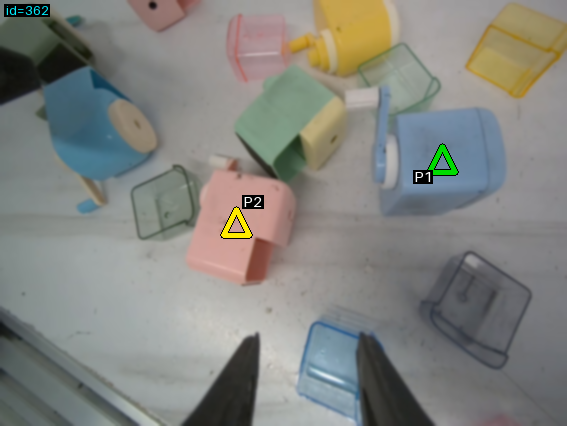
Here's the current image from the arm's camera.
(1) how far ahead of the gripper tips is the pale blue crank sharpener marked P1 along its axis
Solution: 8.2 centimetres
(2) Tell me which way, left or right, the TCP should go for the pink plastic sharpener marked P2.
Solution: left
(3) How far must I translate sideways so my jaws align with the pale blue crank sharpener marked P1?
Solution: right: 8.1 centimetres
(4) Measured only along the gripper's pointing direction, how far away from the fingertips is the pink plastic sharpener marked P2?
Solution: 9.1 centimetres
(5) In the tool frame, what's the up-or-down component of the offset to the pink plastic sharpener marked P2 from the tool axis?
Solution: up: 0.4 centimetres
